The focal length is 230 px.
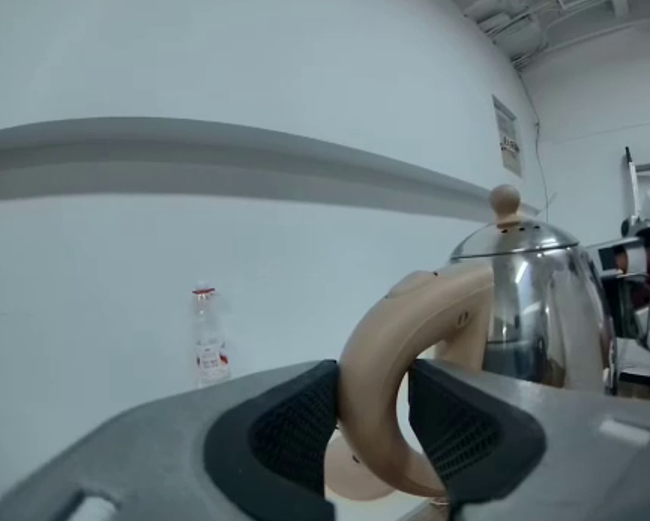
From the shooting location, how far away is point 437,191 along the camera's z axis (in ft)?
3.669

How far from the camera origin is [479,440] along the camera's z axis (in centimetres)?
5.4

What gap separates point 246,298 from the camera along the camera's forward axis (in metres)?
0.762

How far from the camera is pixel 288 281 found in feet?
2.678

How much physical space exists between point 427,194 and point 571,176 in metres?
1.903

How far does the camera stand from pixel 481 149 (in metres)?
1.108

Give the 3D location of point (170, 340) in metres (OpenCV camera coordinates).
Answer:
(-0.499, 0.248, 0.664)

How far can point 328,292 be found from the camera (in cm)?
87.2

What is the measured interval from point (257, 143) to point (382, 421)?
777mm

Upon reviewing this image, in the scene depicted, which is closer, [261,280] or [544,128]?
[261,280]

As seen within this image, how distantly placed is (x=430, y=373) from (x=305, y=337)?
2.614 ft

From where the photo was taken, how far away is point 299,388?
83 millimetres

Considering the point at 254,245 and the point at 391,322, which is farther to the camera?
the point at 254,245

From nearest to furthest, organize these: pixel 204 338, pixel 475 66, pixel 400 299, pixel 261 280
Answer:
pixel 400 299 < pixel 204 338 < pixel 261 280 < pixel 475 66

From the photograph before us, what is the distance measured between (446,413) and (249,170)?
83.8cm

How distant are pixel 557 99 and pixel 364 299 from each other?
113.37 inches

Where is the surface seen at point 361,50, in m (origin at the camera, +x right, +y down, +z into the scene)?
(0.108, -0.902, 0.753)

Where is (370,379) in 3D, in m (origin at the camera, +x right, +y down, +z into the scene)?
(0.019, 0.055, 0.097)

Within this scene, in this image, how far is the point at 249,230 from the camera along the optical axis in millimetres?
763

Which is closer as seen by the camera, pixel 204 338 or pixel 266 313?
pixel 204 338

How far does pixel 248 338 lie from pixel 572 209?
9.219ft

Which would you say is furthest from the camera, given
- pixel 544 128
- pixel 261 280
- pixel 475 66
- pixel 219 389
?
pixel 544 128

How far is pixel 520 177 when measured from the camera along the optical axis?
1374mm
